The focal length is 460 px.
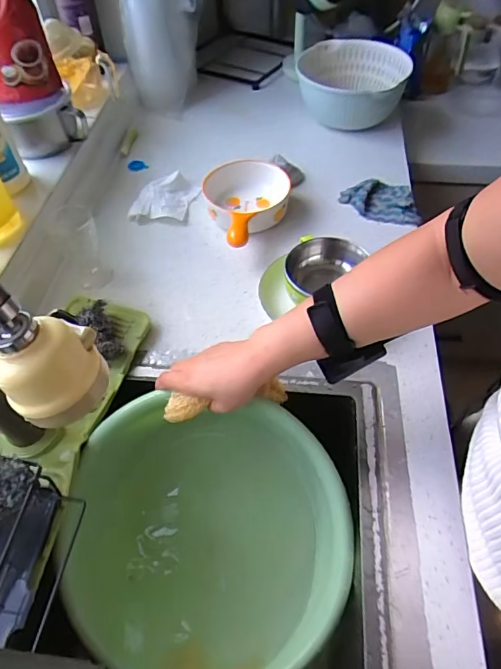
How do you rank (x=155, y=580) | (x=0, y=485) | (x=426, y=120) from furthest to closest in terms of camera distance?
(x=426, y=120)
(x=155, y=580)
(x=0, y=485)

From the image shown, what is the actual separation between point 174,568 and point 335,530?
9.28 inches

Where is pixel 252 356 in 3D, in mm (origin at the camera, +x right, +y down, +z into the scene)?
(2, 22, 467)

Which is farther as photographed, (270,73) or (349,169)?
(270,73)

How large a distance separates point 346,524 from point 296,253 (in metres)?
0.362

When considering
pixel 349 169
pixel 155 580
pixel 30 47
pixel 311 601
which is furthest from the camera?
pixel 349 169

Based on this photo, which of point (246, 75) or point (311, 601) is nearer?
point (311, 601)

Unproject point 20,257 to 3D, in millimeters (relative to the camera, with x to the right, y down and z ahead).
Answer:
(-336, -113, 680)

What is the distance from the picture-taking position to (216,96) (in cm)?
107.6

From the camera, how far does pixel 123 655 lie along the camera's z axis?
531mm

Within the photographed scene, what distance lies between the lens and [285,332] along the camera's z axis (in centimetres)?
45.3

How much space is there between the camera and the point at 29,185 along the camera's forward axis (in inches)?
29.73

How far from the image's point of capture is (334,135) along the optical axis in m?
0.988

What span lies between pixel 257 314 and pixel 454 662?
44.7 centimetres

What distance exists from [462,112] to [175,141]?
2.184 ft

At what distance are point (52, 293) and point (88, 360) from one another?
1.759 feet

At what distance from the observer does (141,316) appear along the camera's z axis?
0.651 meters

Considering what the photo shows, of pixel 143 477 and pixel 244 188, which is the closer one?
pixel 143 477

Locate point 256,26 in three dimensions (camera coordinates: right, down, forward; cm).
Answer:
(1.7, -83.5, 126.1)

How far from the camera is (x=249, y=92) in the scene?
1.105m

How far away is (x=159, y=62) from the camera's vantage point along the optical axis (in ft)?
3.406

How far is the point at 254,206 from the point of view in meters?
0.826

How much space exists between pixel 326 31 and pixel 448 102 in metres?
0.372
